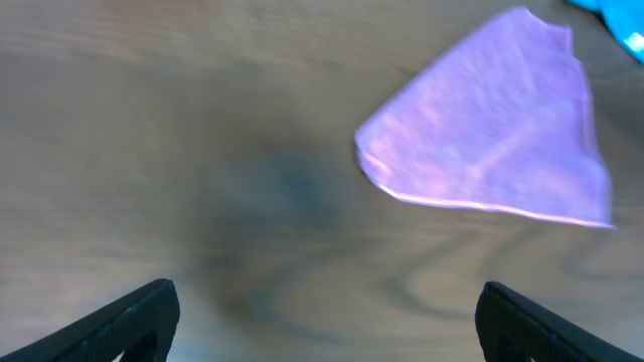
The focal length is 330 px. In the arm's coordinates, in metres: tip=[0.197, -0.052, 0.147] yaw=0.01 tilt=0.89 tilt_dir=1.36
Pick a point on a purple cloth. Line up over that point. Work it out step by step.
Purple cloth: pixel (477, 142)
Where the gripper would land: (264, 310)
Gap right in the picture ≈ 0.211 m
Gap up in the picture ≈ 0.170 m
Picture right, in the arm's axes = (cos(yaw), sin(yaw)) = (cos(0.01), sin(0.01)) = (1.000, 0.010)
Picture up, in the arm's axes = (-sin(yaw), cos(yaw)) = (-0.010, 1.000)
Move = gap right × picture right + gap up × picture up = 0.211 × (1.000, 0.010) + 0.170 × (-0.010, 1.000) = (0.209, 0.172) m
New position = tip + move = (0.197, -0.052) + (0.209, 0.172) = (0.406, 0.120) m
Length of the move = √(0.209² + 0.172²) = 0.271 m
Lined up before moving (within 0.02 m)? 0.271 ≥ 0.02, so no
